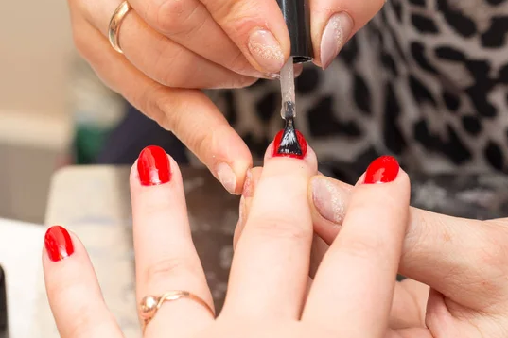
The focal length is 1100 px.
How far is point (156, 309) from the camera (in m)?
0.28
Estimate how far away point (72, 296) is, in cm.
28.2
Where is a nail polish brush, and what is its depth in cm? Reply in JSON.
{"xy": [296, 19], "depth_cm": 33.2}
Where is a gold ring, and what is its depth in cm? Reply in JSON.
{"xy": [159, 301], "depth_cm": 27.5}
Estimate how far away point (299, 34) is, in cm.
33.3
